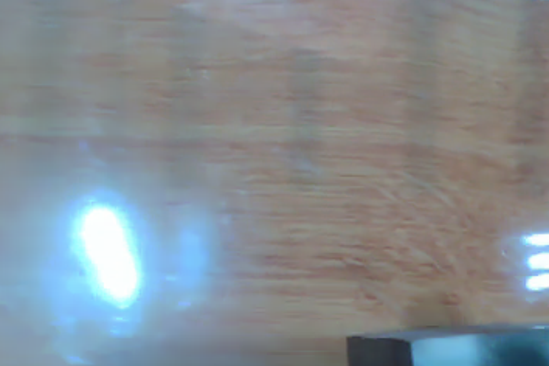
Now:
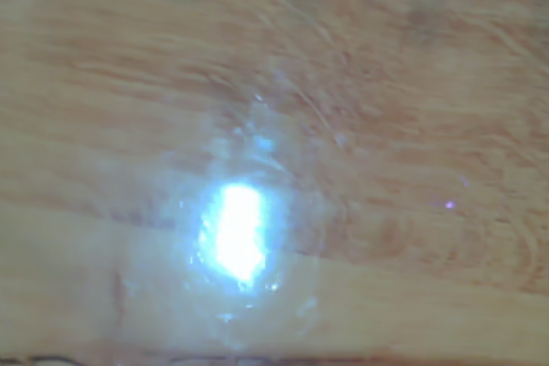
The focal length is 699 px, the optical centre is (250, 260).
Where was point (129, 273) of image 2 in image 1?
out of view
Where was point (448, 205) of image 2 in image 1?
out of view
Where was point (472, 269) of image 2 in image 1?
out of view
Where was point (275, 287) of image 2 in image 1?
out of view
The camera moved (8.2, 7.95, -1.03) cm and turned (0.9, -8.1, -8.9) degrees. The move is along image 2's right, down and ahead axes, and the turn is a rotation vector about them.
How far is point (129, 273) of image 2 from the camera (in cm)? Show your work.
Same point in image 1: out of view, so can't triangulate
Depth ≈ 25.4 cm
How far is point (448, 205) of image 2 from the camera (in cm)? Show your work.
Same point in image 1: out of view, so can't triangulate
Depth ≈ 25.8 cm
